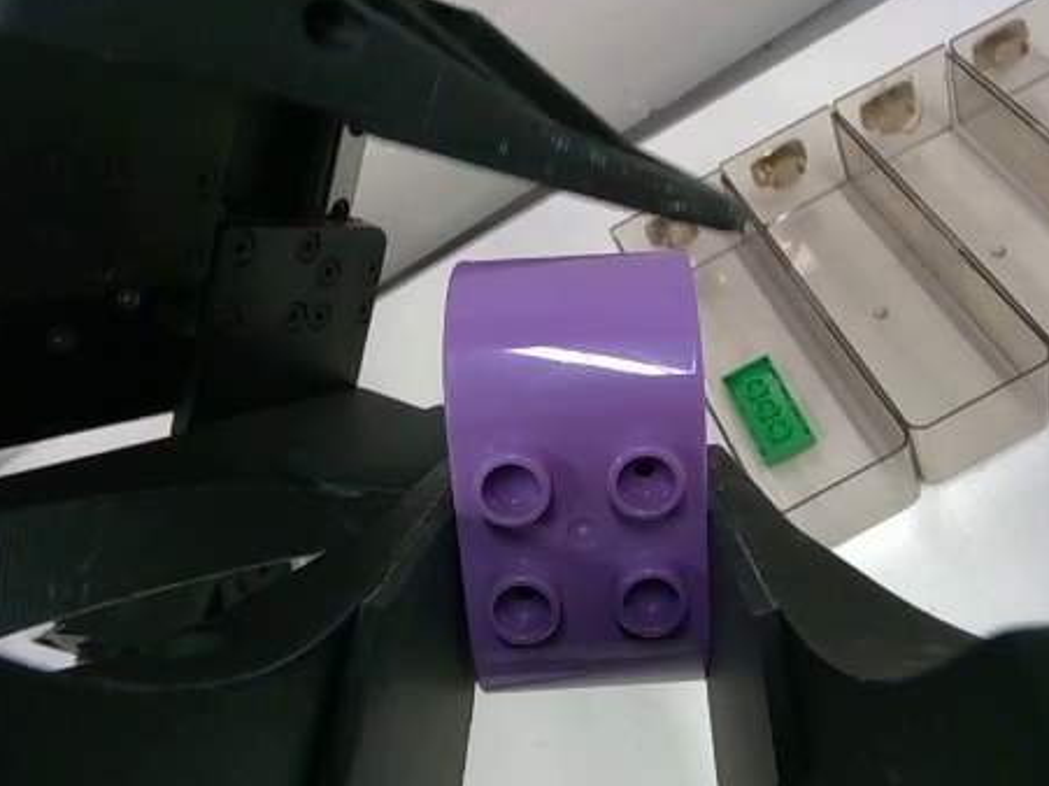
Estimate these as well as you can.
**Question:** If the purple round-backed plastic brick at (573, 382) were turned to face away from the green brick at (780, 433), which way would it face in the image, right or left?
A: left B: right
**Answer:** A

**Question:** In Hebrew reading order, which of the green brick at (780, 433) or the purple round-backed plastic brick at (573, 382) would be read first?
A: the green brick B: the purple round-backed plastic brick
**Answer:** A

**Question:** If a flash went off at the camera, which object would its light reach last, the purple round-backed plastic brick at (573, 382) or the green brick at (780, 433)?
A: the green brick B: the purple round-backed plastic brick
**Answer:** A

